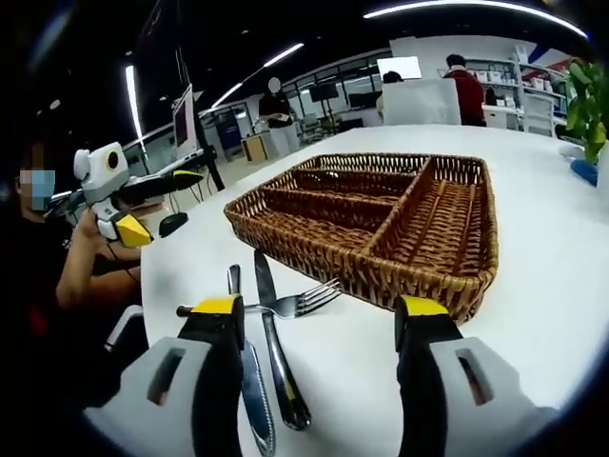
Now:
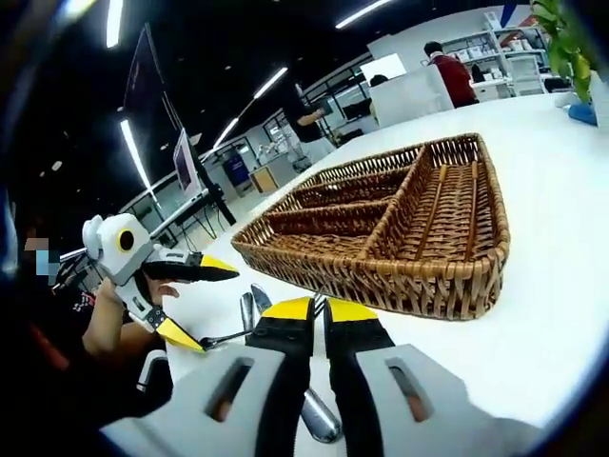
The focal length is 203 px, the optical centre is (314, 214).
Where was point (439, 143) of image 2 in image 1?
[444, 158]
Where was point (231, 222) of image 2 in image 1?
[219, 187]
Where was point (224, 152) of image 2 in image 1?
[221, 114]
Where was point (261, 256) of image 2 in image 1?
[256, 230]
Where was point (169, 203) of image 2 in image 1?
[157, 156]
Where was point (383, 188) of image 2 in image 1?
[384, 187]
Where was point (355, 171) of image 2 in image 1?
[357, 164]
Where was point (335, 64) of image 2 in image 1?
[352, 51]
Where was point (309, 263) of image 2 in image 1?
[310, 248]
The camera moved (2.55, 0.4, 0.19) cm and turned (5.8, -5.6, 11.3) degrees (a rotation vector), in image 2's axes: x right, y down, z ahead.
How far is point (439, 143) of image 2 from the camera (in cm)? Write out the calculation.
In image 1: (444, 158)
Lens distortion: too large to triangulate
Depth by eye ≈ 25.5 cm
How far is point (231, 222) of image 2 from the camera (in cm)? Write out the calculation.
In image 1: (219, 187)
Lens distortion: too large to triangulate
Depth by eye ≈ 84.3 cm
